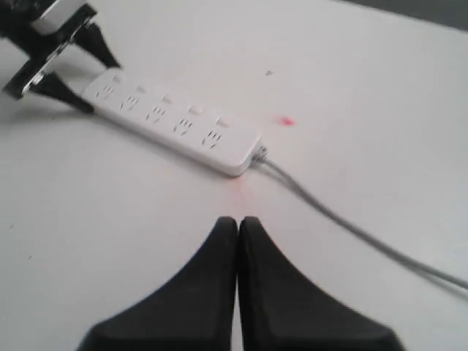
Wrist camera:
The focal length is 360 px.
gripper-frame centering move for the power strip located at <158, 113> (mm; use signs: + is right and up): -94, -33
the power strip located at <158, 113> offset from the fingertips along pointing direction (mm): 355
